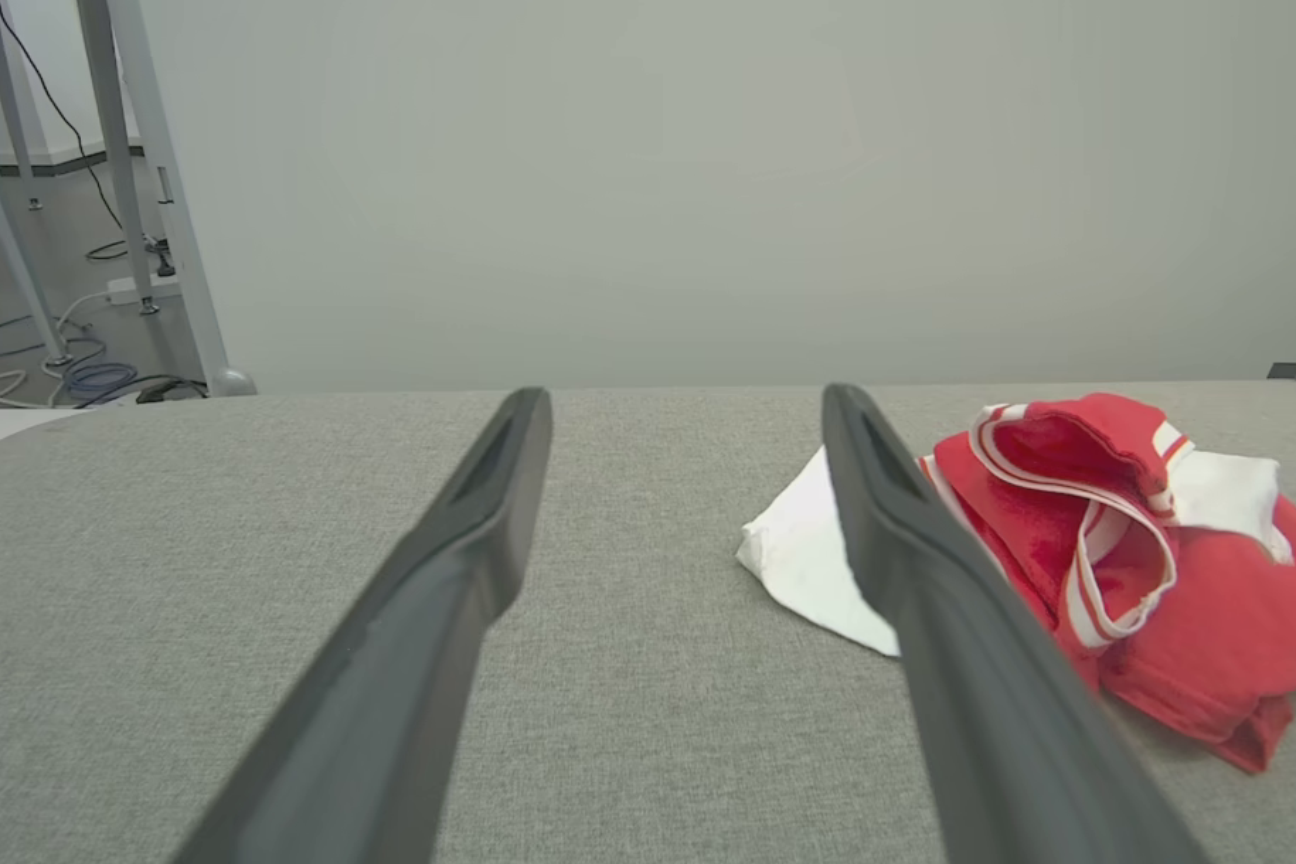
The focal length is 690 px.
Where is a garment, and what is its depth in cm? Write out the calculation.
Position in the image: (1113, 584)
Edge pixels: (1048, 402), (1291, 718)
Apparent size = √((1291 - 1048)² + (718 - 402)²) = 399 px
Physical size ≈ 14.1 cm
Distance from the camera = focal length × physical size / apparent size = 690 × 14.1 / 399 = 24.4 cm
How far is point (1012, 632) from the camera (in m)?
0.066
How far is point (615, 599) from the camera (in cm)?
29.5
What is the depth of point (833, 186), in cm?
64.7
